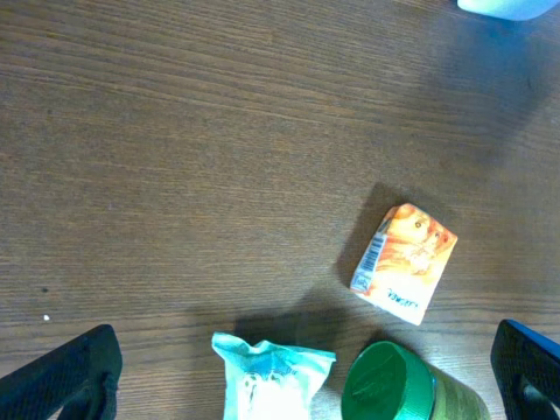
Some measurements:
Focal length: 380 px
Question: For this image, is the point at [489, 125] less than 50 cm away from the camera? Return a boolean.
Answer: true

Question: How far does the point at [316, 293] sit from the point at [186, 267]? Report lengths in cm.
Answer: ~9.4 cm

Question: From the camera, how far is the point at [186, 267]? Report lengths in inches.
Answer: I'd say 10.0 in.

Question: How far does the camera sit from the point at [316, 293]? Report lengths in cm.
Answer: It's 27.7 cm away.

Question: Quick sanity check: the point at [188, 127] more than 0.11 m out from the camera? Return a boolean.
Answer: true

